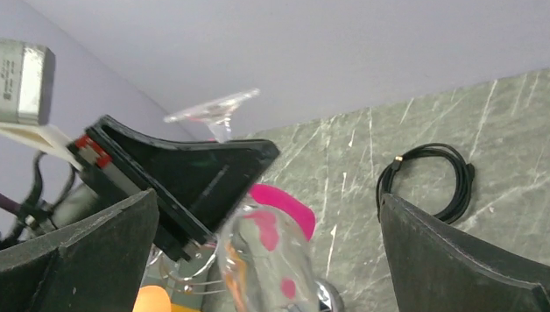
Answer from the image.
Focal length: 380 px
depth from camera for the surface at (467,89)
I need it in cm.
68.9 cm.

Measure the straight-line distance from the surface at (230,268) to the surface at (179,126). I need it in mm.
885 mm.

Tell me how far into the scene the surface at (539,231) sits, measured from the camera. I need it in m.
0.497 m.

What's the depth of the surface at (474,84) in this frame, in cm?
68.7 cm.

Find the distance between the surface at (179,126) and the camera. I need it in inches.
44.2 in.

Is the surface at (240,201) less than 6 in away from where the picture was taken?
No.

